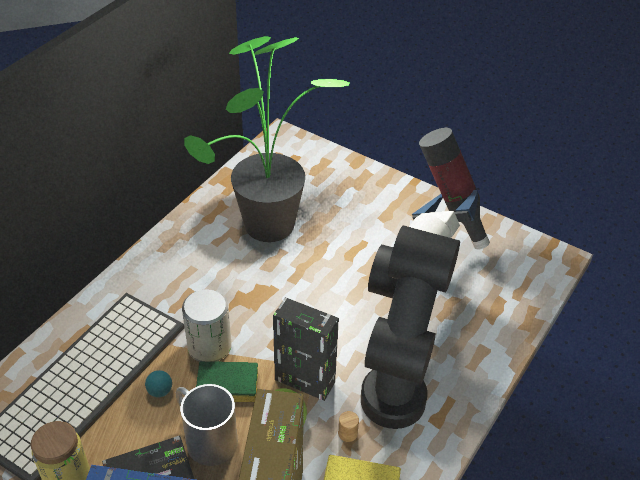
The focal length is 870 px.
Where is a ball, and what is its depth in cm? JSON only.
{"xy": [158, 383], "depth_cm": 136.4}
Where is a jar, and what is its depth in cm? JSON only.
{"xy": [59, 452], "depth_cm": 115.6}
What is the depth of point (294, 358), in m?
1.35
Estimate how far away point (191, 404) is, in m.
1.30
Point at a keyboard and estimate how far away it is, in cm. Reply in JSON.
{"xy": [85, 378], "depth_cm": 139.8}
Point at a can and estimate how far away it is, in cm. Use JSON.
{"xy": [207, 325], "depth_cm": 136.4}
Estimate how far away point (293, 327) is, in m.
1.30
